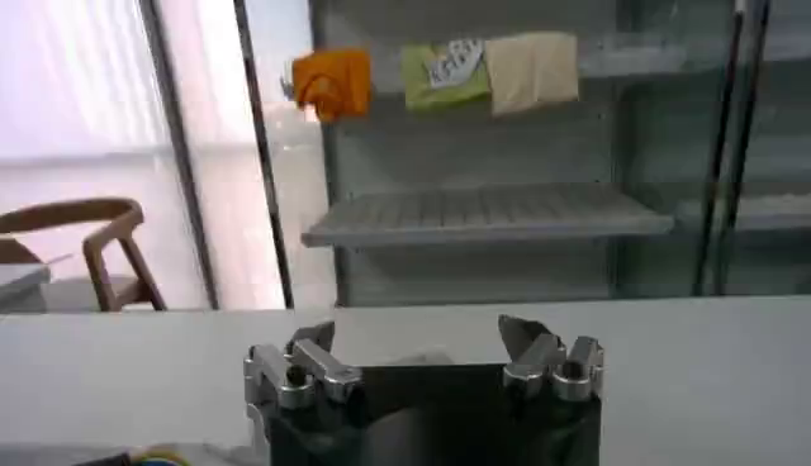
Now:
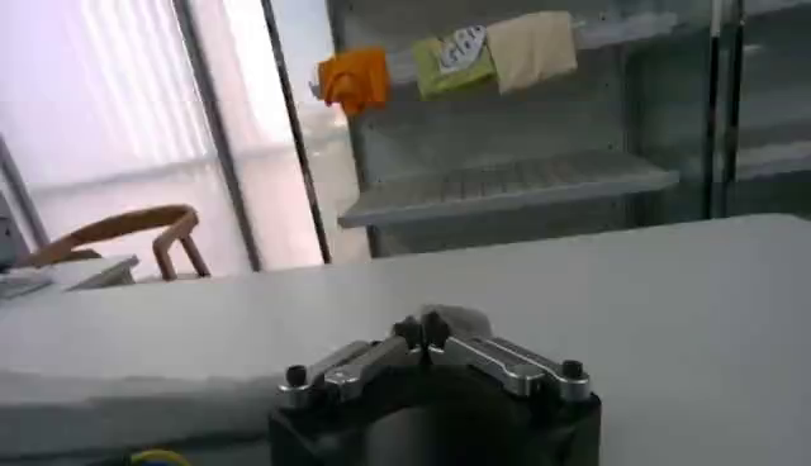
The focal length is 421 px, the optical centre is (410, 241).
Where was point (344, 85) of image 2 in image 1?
[320, 88]
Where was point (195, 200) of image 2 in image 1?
[142, 195]
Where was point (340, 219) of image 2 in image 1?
[303, 236]
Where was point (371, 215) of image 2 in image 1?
[340, 235]
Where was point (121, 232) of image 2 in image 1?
[51, 223]
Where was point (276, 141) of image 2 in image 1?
[240, 139]
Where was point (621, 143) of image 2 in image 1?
[608, 178]
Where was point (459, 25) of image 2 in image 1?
[455, 36]
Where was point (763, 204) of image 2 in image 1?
[741, 252]
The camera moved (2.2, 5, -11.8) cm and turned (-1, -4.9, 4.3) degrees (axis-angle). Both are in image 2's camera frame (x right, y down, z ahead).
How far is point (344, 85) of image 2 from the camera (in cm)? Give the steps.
In image 1: (320, 88)
Lens distortion: small
Corrected for the turn = (320, 88) rotated by (1, 4.9, -4.3) degrees = (345, 88)
Disparity in y = 88 − 85 = 3 px, too small to triangulate
Depth by eye ≈ 107.5 cm
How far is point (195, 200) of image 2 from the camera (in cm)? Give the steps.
In image 1: (142, 195)
Lens distortion: small
Corrected for the turn = (142, 195) rotated by (1, 4.9, -4.3) degrees = (187, 208)
Disparity in x = 187 − 195 = -8 px, too small to triangulate
Depth by eye ≈ 201.9 cm
